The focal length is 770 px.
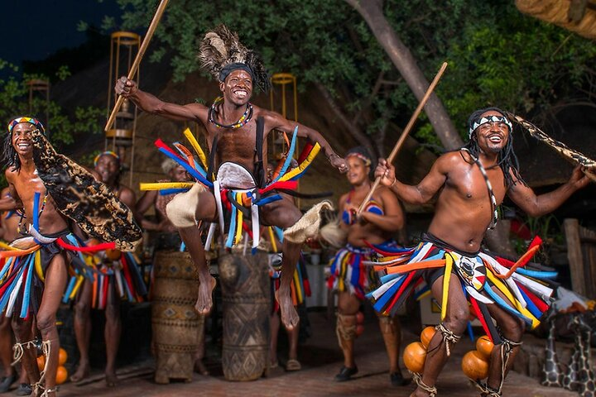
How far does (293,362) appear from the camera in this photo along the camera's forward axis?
7.78m

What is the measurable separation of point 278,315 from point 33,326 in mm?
2923

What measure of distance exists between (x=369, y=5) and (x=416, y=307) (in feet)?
18.7

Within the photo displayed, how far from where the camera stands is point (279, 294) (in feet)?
14.1

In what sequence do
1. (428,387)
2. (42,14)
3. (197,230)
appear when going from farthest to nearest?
(42,14)
(428,387)
(197,230)

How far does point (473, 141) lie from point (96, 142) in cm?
701

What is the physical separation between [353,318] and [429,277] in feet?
7.37

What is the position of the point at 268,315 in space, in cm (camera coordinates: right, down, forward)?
(-28, 114, 743)

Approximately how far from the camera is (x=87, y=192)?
14.6ft

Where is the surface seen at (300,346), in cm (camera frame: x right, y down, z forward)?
(3, 181, 935)

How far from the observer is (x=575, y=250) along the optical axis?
25.5 feet

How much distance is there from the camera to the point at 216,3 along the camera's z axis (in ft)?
30.8

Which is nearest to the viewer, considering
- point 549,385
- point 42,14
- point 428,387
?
point 428,387

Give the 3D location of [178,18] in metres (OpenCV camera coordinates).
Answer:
(-1.47, -2.22, 9.44)

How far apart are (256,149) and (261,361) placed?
3634mm

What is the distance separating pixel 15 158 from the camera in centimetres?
543

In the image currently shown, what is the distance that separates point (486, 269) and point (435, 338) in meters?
0.58

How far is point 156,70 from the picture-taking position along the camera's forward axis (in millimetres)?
11445

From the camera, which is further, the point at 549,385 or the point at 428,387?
the point at 549,385

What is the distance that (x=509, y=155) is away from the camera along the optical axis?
5.00 m

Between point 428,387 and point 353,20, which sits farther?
point 353,20

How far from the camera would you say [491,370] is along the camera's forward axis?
199 inches

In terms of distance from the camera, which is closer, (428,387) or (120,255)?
(428,387)
